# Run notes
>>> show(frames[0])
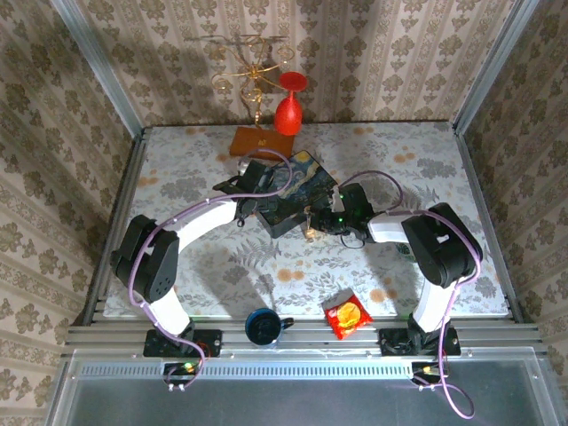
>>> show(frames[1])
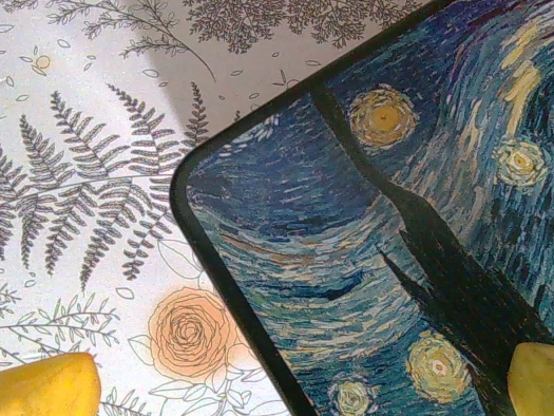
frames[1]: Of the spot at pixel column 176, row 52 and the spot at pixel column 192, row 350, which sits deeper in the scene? The spot at pixel column 176, row 52
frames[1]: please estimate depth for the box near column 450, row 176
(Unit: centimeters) 10.1 centimeters
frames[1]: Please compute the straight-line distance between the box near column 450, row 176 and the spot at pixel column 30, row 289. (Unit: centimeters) 19.1 centimeters
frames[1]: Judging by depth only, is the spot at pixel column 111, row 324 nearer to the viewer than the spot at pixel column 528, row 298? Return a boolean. False
